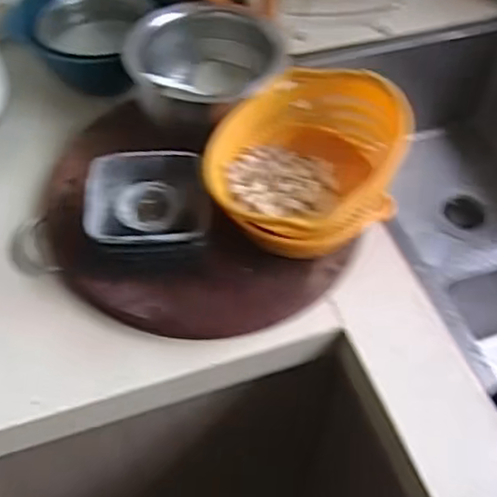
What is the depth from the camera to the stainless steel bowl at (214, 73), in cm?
75.6
